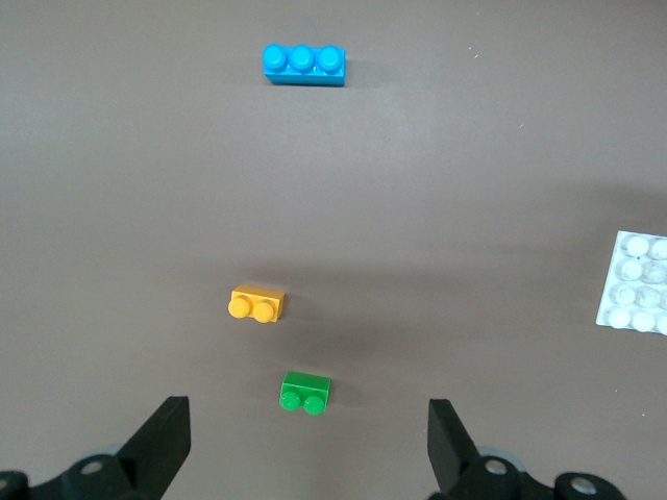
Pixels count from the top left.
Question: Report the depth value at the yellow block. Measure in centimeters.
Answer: 51.1 cm.

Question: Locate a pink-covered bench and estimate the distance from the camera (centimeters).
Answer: Not in the image.

